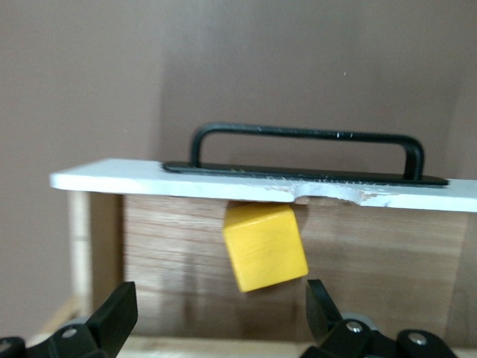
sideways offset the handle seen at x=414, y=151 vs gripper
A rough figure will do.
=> It comes to 13 centimetres to the right.
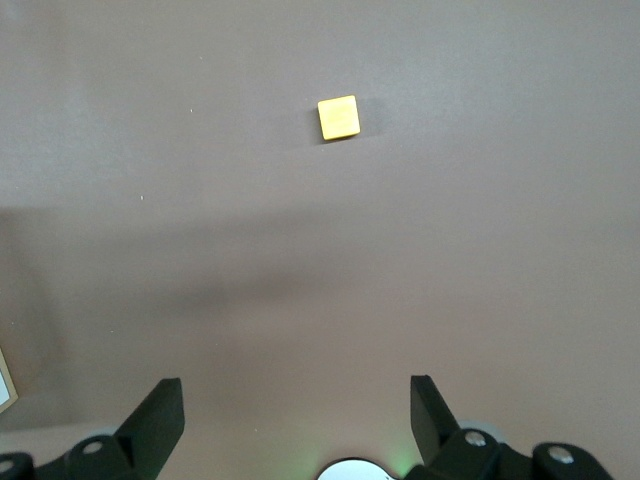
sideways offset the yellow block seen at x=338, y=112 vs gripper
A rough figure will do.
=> It comes to 4 centimetres to the right.
